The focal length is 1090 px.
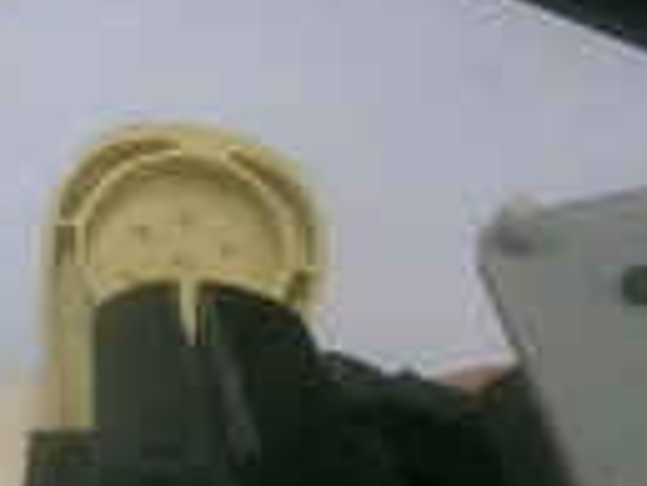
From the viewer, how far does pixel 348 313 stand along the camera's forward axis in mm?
332

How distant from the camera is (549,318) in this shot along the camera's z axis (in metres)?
0.113

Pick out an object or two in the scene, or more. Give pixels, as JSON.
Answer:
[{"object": "yellow flip lid", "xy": [183, 207]}]

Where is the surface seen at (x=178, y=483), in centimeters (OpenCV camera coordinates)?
(-1.0, 1.7, 7.7)

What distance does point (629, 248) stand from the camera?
11.7 centimetres

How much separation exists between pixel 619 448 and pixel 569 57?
15.41 inches

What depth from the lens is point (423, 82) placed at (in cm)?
43.6

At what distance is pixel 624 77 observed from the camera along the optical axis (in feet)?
1.547

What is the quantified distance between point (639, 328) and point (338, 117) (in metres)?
0.303

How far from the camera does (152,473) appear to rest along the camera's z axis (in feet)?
0.252

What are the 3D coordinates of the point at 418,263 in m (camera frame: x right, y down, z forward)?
(0.028, 0.007, 0.357)

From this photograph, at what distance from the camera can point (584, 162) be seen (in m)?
0.419

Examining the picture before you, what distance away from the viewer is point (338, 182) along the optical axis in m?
0.379
